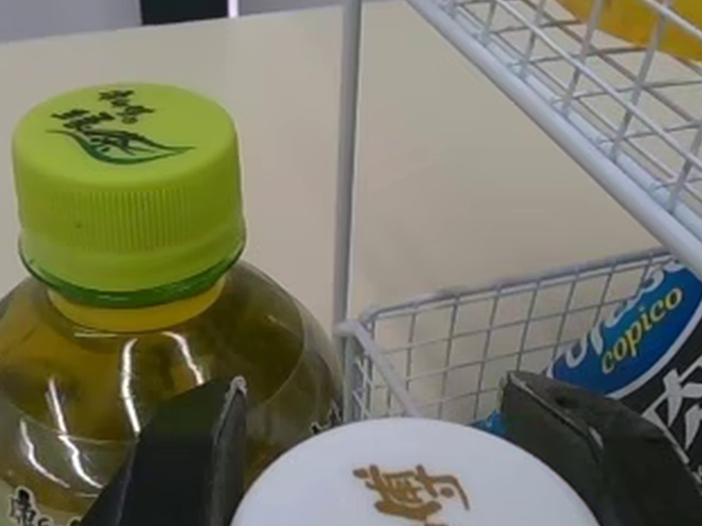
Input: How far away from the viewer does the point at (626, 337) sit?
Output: Estimated at 21.0 centimetres.
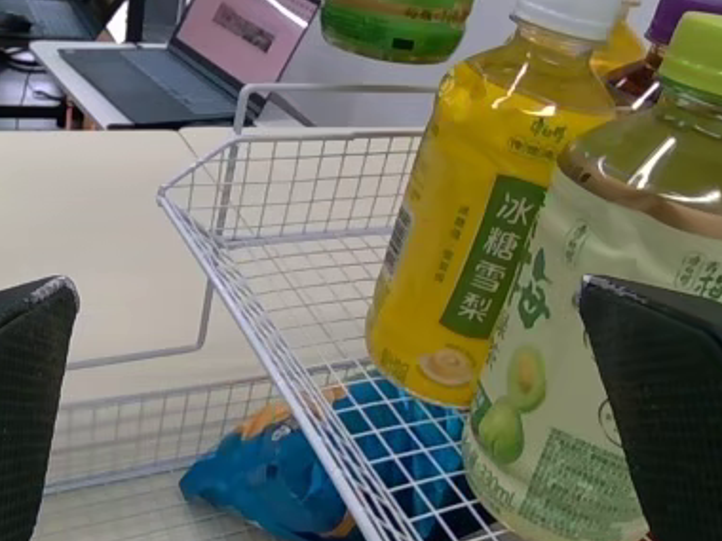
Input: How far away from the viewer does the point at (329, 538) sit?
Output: Estimated at 32.0 centimetres.
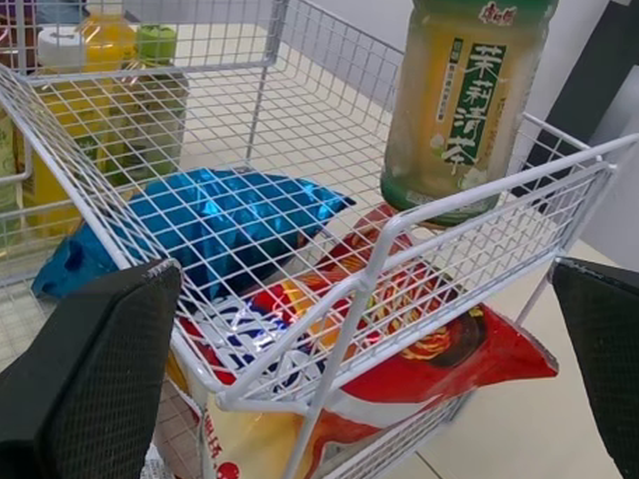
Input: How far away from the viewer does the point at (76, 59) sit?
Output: Estimated at 33.9 centimetres.
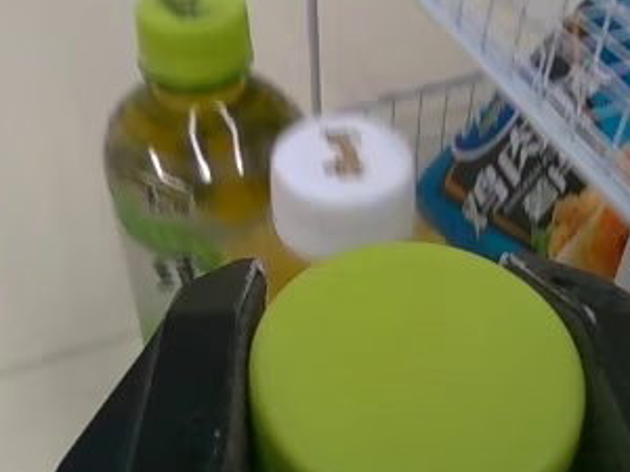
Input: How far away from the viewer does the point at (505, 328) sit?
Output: Estimated at 7.7 centimetres.
